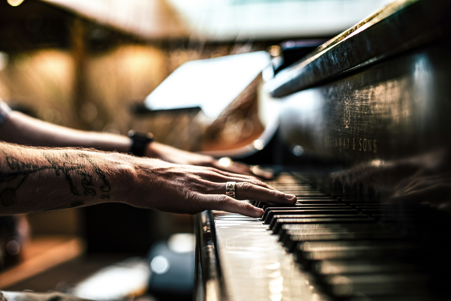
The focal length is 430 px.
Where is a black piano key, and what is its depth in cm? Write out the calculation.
Pixel: (337, 236)
Opposite edges: (281, 242), (399, 234)
Span in pixels = √((399 − 281)² + (242 − 234)²) = 118 px
Real span ≈ 9.0 cm
Depth = focal length × real span ÷ span in pixels = 430 × 9.0 ÷ 118 = 32.8 cm
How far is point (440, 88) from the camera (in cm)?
30.0
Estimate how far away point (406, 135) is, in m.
0.329
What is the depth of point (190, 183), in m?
0.442
